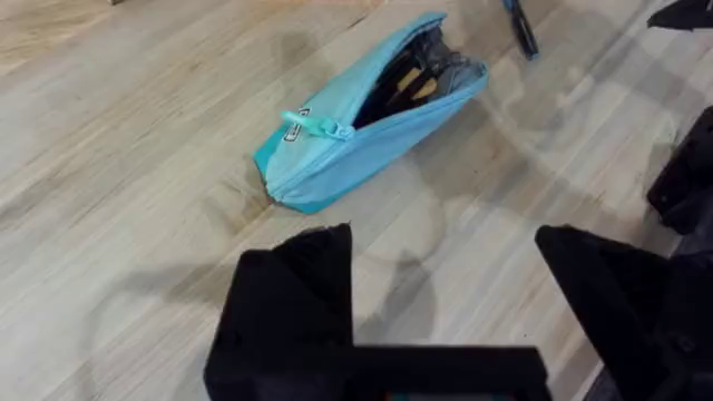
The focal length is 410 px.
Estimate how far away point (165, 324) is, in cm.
32.9
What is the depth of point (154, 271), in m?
0.336
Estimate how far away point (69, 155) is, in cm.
33.7
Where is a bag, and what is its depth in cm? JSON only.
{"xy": [404, 88], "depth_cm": 40.3}
